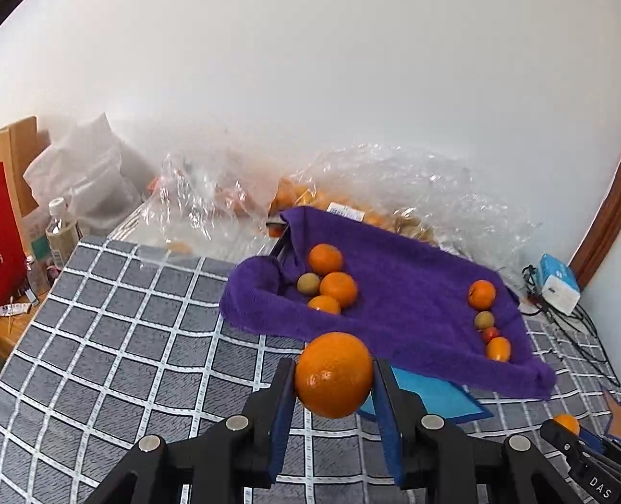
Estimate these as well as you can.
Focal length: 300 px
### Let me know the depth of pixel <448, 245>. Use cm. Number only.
43.7

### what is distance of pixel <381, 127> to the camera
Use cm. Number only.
47.8

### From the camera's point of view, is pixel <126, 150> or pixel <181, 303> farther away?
pixel <126, 150>

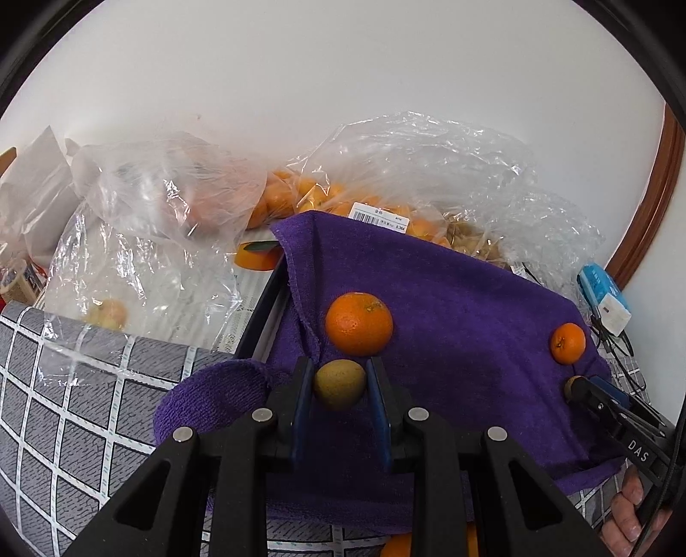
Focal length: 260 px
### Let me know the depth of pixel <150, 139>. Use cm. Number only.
25.6

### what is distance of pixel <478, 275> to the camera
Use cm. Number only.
22.2

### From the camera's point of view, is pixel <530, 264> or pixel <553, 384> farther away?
pixel <530, 264>

